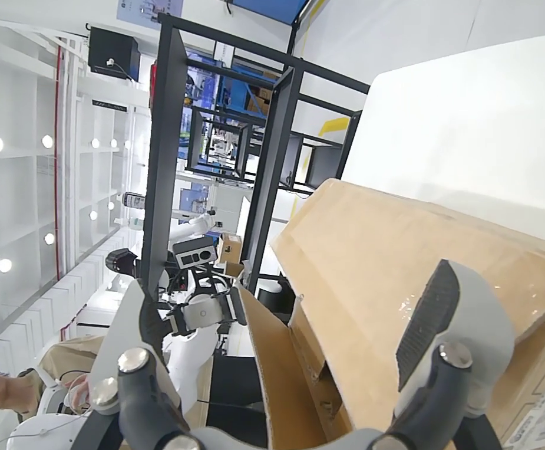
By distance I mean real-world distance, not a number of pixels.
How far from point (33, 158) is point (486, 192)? 19.1 ft.
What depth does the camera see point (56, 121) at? 15.9 ft.
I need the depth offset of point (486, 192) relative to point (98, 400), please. 0.8 ft.
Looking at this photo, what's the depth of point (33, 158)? 15.0 ft.
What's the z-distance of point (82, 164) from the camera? 17.5 ft.
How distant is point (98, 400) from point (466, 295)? 0.3 ft.
